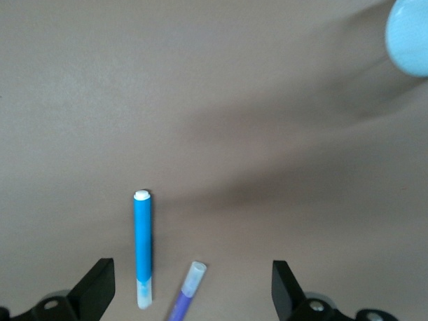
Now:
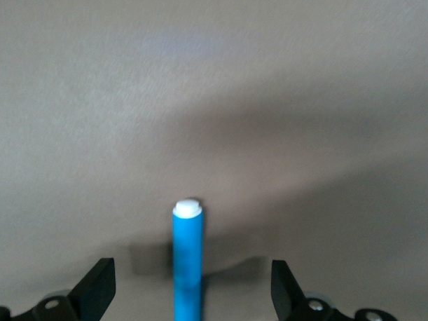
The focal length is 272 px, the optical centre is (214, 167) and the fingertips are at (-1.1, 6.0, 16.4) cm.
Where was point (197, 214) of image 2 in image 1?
[146, 198]
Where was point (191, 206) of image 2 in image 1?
[144, 193]
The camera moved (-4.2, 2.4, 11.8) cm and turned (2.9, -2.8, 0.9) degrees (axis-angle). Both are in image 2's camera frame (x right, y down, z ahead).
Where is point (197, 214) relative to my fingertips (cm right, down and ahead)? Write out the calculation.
In image 1: (146, 198)
Lens distortion: small
With the camera's turn undone = (146, 198) rotated by (-2.9, 2.8, -0.9) degrees = (160, 213)
Parallax in x = 160 − 197 = -37 px
Pixels from centre = 160 − 214 = -54 px
Depth = (focal length × move right − pixels from centre × move ahead) ÷ parallax = (272 × (-4.2) − (-54) × 11.8) ÷ (-37) = (-1142.4 − (-637.2)) ÷ (-37) = -505.2 ÷ (-37) = 13.7 cm
Right of the camera = (x − centre x) × depth ÷ focal length = (197 − 214) × 13.7 ÷ 272 = -0.9 cm
Down from the camera = (y − centre y) × depth ÷ focal length = (214 − 167) × 13.7 ÷ 272 = 2.4 cm
Offset = (right, down, depth) − fingertips = (-0.9, 2.4, 13.7) − (-1.1, 6.0, 16.4) = (0.2, -3.6, -2.7) cm
Would the fingertips close on that exact spot? no
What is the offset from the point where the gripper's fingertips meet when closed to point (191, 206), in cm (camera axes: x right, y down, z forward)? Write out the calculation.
In image 1: (144, 193)
Lens distortion: small
With the camera's turn undone = (144, 193) rotated by (-2.9, 2.8, -0.9) degrees = (158, 208)
Parallax in x = 158 − 191 = -33 px
Pixels from centre = 158 − 214 = -56 px
Depth = (focal length × move right − pixels from centre × move ahead) ÷ parallax = (272 × (-4.2) − (-56) × 11.8) ÷ (-33) = (-1142.4 − (-660.8)) ÷ (-33) = -481.6 ÷ (-33) = 14.6 cm
Right of the camera = (x − centre x) × depth ÷ focal length = (191 − 214) × 14.6 ÷ 272 = -1.2 cm
Down from the camera = (y − centre y) × depth ÷ focal length = (206 − 167) × 14.6 ÷ 272 = 2.1 cm
Offset = (right, down, depth) − fingertips = (-1.2, 2.1, 14.6) − (-1.1, 6.0, 16.4) = (-0.1, -3.9, -1.8) cm
Would the fingertips close on that exact spot? no
